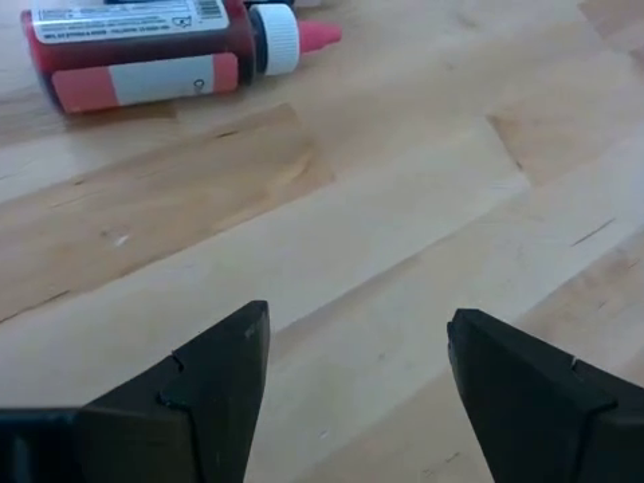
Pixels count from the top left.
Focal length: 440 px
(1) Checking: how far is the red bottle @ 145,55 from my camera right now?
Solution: ~153mm
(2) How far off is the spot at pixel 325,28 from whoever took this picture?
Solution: ~189mm
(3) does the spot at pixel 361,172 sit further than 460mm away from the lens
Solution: no
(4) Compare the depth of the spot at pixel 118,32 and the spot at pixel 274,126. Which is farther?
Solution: the spot at pixel 274,126
